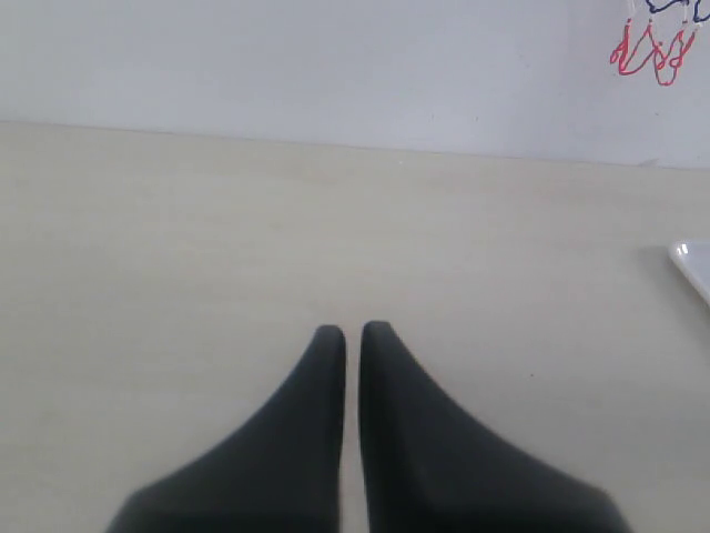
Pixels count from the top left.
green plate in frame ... no
the tray depth estimate ... 483 mm
